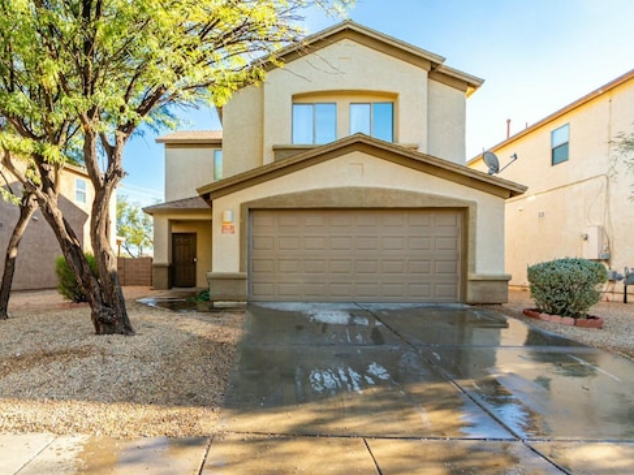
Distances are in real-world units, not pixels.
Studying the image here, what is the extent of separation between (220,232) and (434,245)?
542 cm

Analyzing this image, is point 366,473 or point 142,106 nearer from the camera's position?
point 366,473

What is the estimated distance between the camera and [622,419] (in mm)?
3867

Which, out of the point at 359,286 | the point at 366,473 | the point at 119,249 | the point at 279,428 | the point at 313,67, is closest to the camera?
the point at 366,473

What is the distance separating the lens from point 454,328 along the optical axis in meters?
7.50

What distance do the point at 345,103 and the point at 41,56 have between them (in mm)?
8812

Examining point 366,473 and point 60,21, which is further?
point 60,21

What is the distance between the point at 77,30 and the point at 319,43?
8411 millimetres

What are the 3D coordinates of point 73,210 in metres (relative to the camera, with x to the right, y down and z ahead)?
(-11.83, -1.31, 19.08)

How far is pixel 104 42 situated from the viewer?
5.27 m

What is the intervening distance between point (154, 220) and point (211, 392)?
13181 mm

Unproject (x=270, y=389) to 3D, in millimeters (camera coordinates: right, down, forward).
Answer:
(-533, 1726, 4459)

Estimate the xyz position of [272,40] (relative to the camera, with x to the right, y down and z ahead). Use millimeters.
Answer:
(-753, -3305, 6784)

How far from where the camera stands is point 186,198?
54.4ft

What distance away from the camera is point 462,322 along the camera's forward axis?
26.5 feet

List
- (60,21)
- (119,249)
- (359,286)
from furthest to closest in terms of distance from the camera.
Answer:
(119,249)
(359,286)
(60,21)

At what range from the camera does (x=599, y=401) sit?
4313 millimetres

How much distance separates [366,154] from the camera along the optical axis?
33.4ft

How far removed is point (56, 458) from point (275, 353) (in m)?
3.14

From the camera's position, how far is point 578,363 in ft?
18.4

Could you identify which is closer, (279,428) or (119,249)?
(279,428)

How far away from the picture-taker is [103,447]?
314 cm

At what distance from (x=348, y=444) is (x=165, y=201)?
15.6 meters
